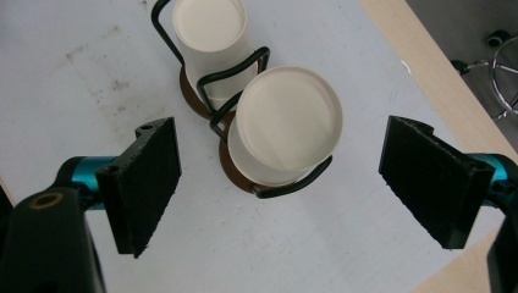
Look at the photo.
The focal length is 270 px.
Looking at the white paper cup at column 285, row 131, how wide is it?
0.063 m
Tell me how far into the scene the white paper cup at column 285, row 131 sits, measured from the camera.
0.159 m
